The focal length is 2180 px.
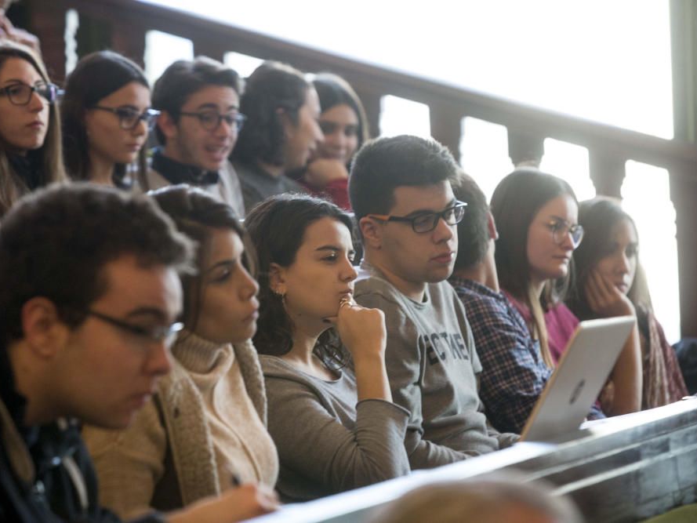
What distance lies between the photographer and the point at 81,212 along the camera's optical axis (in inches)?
84.4

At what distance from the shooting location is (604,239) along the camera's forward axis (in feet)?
18.5

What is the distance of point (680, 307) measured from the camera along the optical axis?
7.14 meters

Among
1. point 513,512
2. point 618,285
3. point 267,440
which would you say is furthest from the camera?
point 618,285

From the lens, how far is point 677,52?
24.9 feet

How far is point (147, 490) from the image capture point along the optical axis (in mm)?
2580

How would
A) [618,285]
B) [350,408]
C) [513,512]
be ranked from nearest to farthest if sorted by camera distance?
1. [513,512]
2. [350,408]
3. [618,285]

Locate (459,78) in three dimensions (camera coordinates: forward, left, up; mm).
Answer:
(8336, -426, 702)

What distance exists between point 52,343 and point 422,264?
1991 mm

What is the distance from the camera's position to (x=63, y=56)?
6.05m

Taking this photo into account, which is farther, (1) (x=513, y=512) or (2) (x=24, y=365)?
(2) (x=24, y=365)

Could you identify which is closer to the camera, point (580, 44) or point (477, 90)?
point (477, 90)

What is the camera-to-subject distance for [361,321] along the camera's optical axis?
344 cm

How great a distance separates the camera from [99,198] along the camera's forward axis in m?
2.19

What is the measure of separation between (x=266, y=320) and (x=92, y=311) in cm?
145

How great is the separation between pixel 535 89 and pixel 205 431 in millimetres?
5930

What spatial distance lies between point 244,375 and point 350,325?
36cm

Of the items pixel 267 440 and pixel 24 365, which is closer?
pixel 24 365

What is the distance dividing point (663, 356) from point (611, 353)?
268 centimetres

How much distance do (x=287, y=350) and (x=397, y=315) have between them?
15.9 inches

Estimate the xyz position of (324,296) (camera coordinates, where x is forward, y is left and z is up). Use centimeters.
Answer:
(359, 4, -6)

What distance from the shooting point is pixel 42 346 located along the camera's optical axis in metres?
2.10

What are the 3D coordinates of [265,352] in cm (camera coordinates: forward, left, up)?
(354, 14, -15)
